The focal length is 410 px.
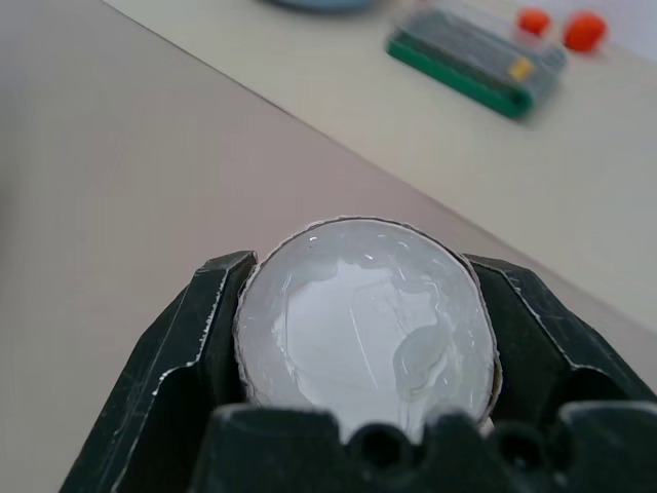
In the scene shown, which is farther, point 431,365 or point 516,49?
point 516,49

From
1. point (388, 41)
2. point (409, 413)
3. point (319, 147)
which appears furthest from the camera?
point (388, 41)

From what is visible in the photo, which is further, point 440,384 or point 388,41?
point 388,41

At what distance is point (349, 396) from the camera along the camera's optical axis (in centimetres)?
7.1

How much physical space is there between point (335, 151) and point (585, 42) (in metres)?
0.39

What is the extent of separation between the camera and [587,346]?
6.1 centimetres

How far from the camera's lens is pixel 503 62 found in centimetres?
41.8

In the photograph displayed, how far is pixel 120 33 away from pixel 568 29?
50.0 centimetres

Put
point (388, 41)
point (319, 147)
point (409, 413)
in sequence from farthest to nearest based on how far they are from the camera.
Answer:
point (388, 41), point (319, 147), point (409, 413)

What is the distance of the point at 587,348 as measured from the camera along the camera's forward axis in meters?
0.06

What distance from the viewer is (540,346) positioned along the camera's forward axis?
2.49 inches

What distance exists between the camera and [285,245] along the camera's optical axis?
8.4 centimetres

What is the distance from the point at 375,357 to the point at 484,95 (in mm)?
382

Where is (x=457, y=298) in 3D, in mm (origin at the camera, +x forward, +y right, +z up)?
(78, 26, -10)

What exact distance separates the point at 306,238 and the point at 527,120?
0.39 m

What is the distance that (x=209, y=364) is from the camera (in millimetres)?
60

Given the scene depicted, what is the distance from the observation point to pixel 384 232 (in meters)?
0.09

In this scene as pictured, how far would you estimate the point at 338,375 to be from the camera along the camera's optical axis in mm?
73

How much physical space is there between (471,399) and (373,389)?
0.055ft

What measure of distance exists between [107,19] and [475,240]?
38.6 centimetres

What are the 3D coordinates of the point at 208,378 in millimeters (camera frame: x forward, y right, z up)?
(60, -17, -20)

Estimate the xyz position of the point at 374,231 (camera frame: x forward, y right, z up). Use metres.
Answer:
(0.086, 0.011, 0.003)
